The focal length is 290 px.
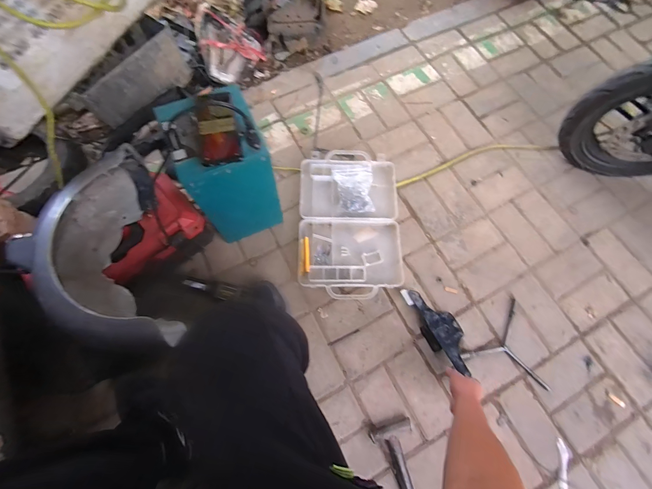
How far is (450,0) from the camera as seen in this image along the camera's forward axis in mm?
1189

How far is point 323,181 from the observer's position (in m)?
0.862

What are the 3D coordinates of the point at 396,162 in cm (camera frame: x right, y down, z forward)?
(22.4, -26.1, 93.0)

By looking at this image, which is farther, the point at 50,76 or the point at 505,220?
the point at 505,220

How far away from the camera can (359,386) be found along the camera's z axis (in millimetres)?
722

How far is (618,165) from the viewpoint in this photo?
2.782ft

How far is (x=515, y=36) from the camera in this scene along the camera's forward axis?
1113mm

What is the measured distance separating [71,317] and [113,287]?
13.5cm

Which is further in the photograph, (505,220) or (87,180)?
(505,220)

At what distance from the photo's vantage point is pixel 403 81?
103.4 cm

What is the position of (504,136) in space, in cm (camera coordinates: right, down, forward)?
(59.5, -36.2, 97.7)

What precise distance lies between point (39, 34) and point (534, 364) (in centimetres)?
125.7

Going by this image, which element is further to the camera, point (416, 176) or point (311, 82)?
point (311, 82)

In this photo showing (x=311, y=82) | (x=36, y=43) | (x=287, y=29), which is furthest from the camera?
(x=287, y=29)

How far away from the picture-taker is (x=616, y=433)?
2.283ft

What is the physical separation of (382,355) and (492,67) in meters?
1.075

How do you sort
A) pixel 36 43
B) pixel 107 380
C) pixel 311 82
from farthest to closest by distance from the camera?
pixel 311 82 > pixel 107 380 > pixel 36 43

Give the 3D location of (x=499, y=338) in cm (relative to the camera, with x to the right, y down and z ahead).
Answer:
(44.9, 24.3, 75.6)

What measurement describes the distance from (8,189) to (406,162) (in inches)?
47.66

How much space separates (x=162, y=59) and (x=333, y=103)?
54.0 centimetres

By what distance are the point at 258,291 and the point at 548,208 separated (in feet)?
2.855

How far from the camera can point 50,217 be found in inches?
20.94

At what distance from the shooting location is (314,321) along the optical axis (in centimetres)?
76.7
